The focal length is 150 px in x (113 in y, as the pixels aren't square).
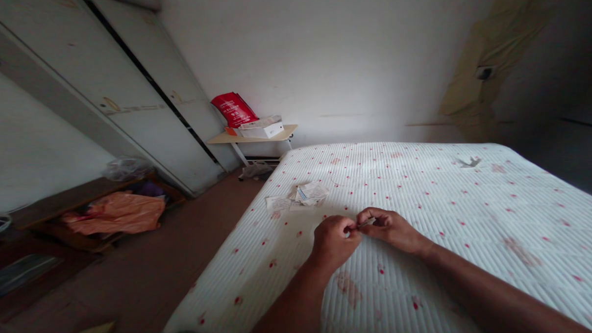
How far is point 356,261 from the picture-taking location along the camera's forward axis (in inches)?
11.73

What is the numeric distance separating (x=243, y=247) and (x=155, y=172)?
1443 millimetres

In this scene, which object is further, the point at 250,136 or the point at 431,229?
the point at 250,136

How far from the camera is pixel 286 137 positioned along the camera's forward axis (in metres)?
1.304

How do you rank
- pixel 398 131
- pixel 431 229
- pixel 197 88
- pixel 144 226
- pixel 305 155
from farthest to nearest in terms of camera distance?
pixel 197 88, pixel 144 226, pixel 398 131, pixel 305 155, pixel 431 229

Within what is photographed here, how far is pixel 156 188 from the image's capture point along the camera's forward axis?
1.453 meters

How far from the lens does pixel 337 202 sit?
43.4 centimetres

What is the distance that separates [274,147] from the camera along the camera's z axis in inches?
69.16

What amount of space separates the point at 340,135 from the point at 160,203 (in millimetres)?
1634

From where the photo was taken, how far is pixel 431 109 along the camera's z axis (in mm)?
942

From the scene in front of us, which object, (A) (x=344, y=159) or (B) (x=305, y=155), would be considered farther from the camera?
(B) (x=305, y=155)

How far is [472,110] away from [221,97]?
1.790 m

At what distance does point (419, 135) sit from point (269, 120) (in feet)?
3.989

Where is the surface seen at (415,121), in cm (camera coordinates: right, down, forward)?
(85.9, -42.5, 101.6)

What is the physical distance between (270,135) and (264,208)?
937mm

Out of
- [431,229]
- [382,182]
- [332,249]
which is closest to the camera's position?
[332,249]

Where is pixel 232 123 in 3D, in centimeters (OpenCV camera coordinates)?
(-53.5, -49.5, 135.1)

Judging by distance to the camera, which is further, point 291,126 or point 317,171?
point 291,126

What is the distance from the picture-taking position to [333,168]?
1.881 feet

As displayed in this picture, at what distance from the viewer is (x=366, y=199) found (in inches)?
16.60

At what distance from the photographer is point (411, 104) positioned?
95.9 cm

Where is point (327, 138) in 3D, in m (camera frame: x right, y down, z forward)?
(0.292, -0.347, 1.404)

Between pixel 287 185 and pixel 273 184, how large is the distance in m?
0.055
